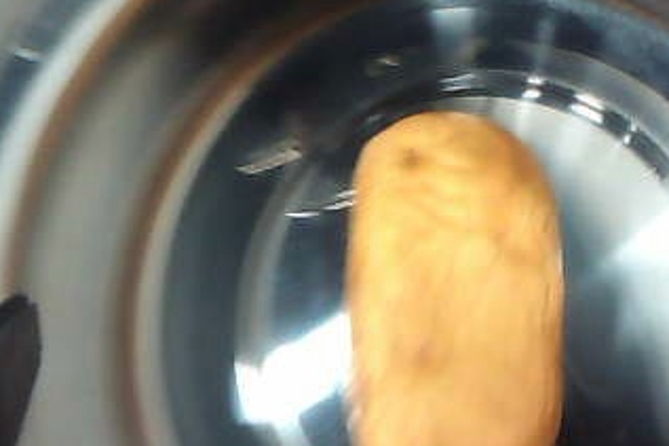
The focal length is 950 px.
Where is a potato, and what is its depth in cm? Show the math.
Location: (452, 239)
Opposite edges: (351, 312), (560, 312)
Span in the image = 560 - 351 = 209 px
Real span ~ 4.5 cm
Depth = focal length * real span / span in the image = 950 * 4.5 / 209 = 20.5 cm
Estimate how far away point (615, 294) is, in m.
0.26
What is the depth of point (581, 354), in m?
0.26
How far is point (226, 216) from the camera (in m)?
0.26
